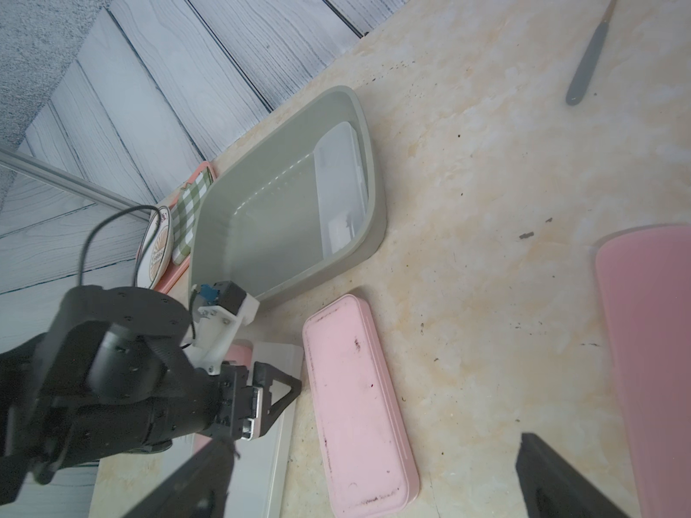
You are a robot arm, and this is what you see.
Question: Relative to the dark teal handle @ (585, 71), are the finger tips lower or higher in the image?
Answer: lower

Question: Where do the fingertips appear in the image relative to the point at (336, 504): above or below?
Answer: above

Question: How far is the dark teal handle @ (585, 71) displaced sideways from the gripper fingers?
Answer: 204 millimeters right

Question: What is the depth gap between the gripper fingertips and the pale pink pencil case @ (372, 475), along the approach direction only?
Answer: 98 millimeters

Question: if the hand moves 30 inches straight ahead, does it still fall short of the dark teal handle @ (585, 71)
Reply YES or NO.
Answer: NO

